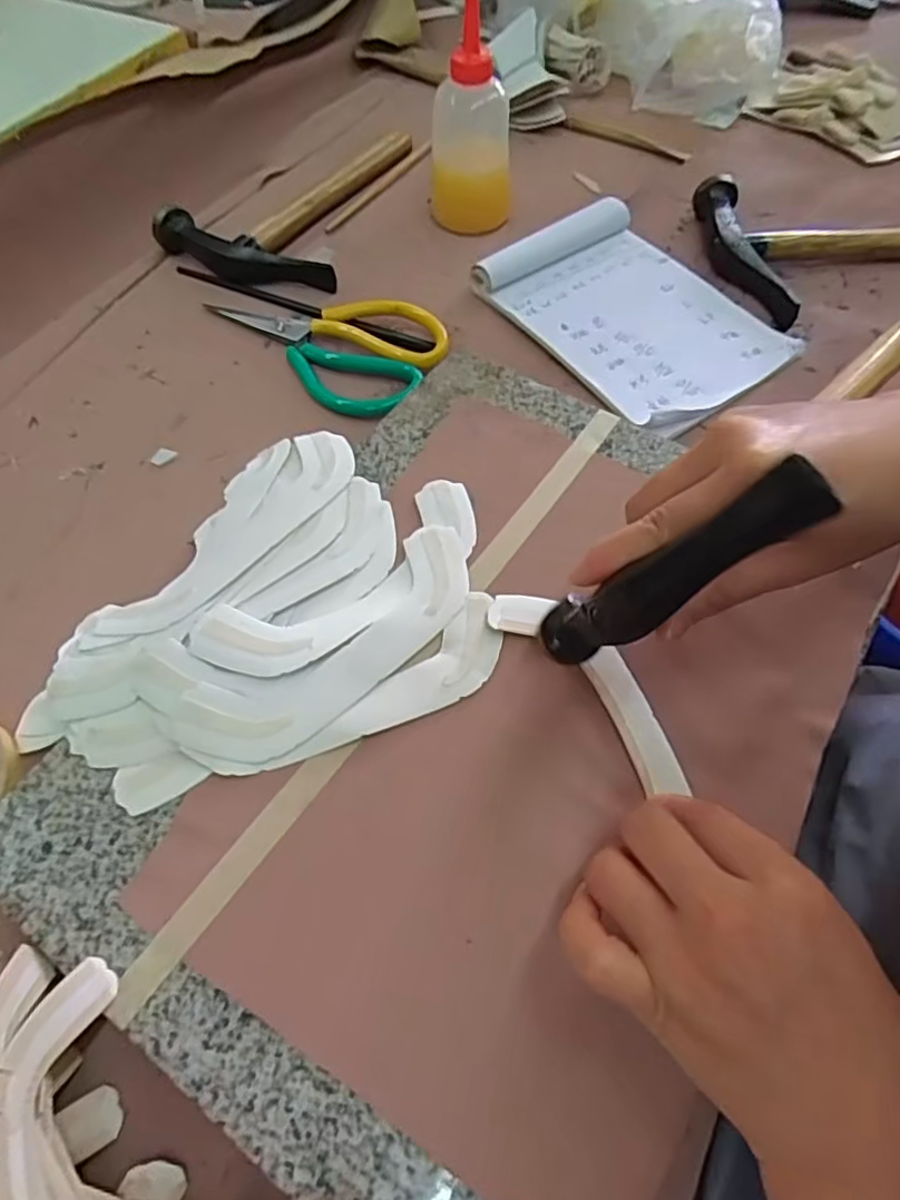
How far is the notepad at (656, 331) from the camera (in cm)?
48.4
